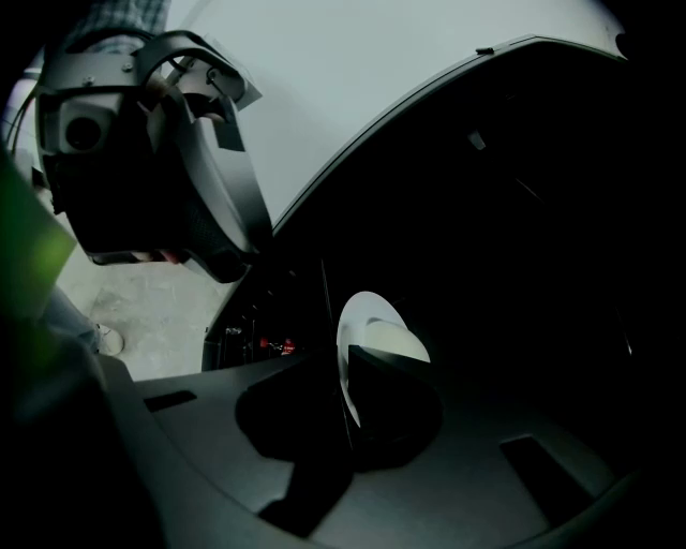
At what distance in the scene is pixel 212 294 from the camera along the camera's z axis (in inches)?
22.56

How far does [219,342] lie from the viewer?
1.434 feet

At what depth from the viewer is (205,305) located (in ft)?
1.746

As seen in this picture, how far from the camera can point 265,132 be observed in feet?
0.983

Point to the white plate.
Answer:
(372, 321)

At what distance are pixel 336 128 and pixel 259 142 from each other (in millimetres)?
191

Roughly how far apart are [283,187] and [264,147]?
122 millimetres

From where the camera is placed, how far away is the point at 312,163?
0.387 m

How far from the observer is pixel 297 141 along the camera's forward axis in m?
0.333

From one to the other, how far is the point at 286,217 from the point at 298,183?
325 mm

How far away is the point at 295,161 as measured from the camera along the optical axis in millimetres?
374

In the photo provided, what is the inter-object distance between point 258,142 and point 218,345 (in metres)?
0.622

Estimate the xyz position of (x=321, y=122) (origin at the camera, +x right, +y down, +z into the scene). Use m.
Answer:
(-0.051, -0.352, 0.307)

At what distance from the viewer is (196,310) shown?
0.499 metres

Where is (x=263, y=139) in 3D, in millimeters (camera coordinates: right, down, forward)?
(-195, -321, 313)
